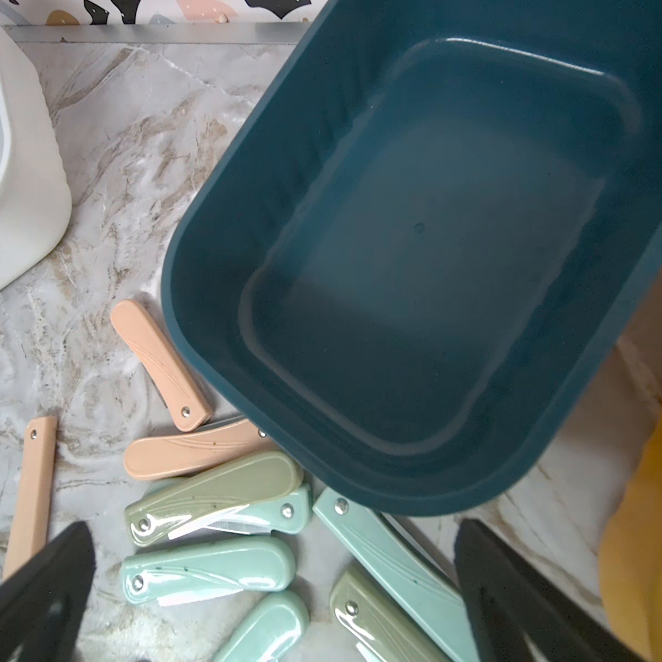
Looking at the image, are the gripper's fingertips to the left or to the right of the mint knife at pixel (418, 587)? Left.
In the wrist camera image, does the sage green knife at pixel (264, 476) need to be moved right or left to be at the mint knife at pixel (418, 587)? Right.
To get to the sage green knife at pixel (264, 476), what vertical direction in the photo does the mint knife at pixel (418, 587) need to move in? Up.
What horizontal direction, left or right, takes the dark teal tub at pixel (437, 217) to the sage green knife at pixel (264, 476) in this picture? Left.
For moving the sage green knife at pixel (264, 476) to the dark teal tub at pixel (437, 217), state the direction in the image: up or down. Up.
